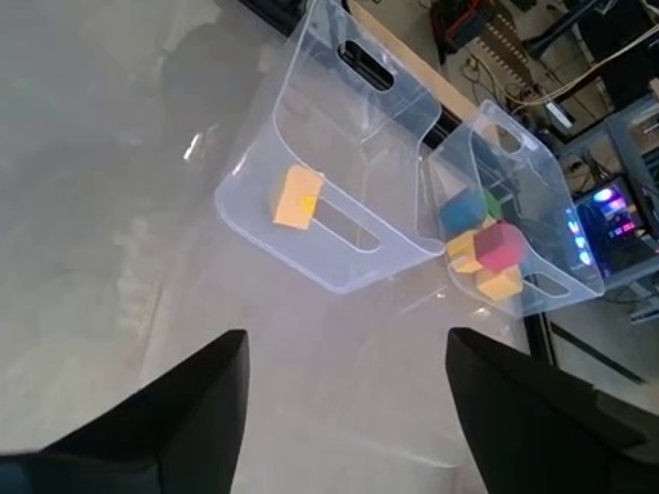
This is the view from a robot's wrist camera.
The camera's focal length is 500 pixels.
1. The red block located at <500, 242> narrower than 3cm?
no
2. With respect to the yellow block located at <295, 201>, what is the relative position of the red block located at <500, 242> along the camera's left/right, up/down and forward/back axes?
right by 17.5cm, down by 1.5cm, forward by 13.0cm
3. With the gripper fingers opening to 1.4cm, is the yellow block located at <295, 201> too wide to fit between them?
yes
